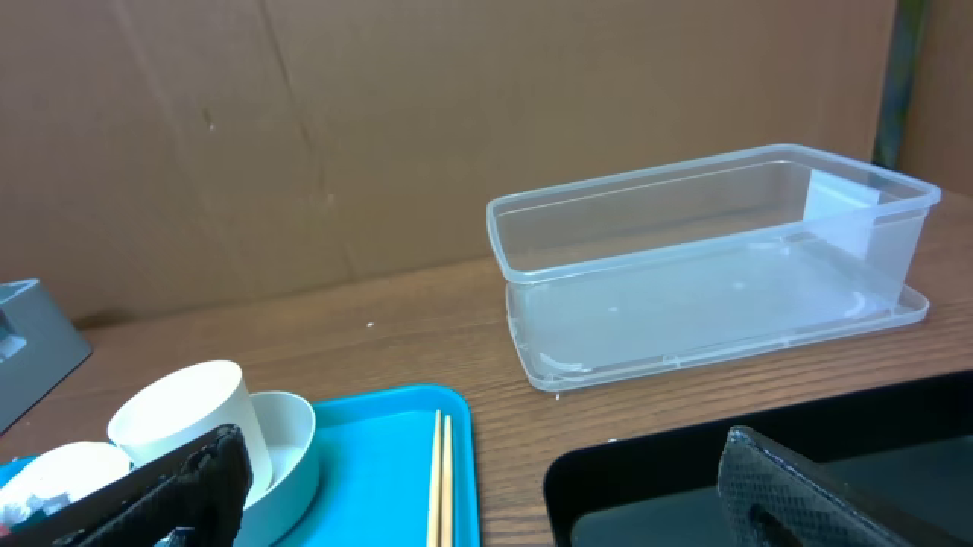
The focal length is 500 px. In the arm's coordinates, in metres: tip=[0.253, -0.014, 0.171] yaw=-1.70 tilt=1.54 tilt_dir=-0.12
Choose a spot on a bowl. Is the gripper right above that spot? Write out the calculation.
Bowl: pixel (285, 412)
Where the gripper would land: below the image
Offset right in the image: about -0.172 m
Offset up in the image: about 0.199 m
Image right, in the arm's axes = (cos(yaw), sin(yaw)) = (cos(-1.70), sin(-1.70)) = (-0.129, -0.992)
Image up, in the arm's axes = (-sin(yaw), cos(yaw)) = (0.992, -0.129)
Move = offset right * image right + offset up * image up = -0.172 * (-0.129, -0.992) + 0.199 * (0.992, -0.129) = (0.220, 0.145) m
Target = tip + move = (0.253, -0.014) + (0.220, 0.145) = (0.473, 0.131) m
Length of the move = sqrt(0.220^2 + 0.145^2) = 0.263 m
Lined up (within 0.02 m)? 0.263 >= 0.02, so no
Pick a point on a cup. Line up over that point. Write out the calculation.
Cup: pixel (193, 401)
Where the gripper would land: below the image
Offset right in the image: about -0.198 m
Offset up in the image: about 0.161 m
Image right, in the arm's axes = (cos(yaw), sin(yaw)) = (cos(-1.70), sin(-1.70)) = (-0.129, -0.992)
Image up, in the arm's axes = (-sin(yaw), cos(yaw)) = (0.992, -0.129)
Move = offset right * image right + offset up * image up = -0.198 * (-0.129, -0.992) + 0.161 * (0.992, -0.129) = (0.185, 0.176) m
Target = tip + move = (0.253, -0.014) + (0.185, 0.176) = (0.438, 0.162) m
Length of the move = sqrt(0.185^2 + 0.176^2) = 0.255 m
Already lined up (within 0.02 m)? 0.255 >= 0.02, so no
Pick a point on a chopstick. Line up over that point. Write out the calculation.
Chopstick: pixel (441, 477)
Where the gripper would land: below the image
Offset right in the image: about -0.061 m
Offset up in the image: about 0.156 m
Image right, in the arm's axes = (cos(yaw), sin(yaw)) = (cos(-1.70), sin(-1.70)) = (-0.129, -0.992)
Image up, in the arm's axes = (-sin(yaw), cos(yaw)) = (0.992, -0.129)
Move = offset right * image right + offset up * image up = -0.061 * (-0.129, -0.992) + 0.156 * (0.992, -0.129) = (0.163, 0.040) m
Target = tip + move = (0.253, -0.014) + (0.163, 0.040) = (0.416, 0.026) m
Length of the move = sqrt(0.163^2 + 0.040^2) = 0.168 m
Already lined up (within 0.02 m)? 0.168 >= 0.02, so no
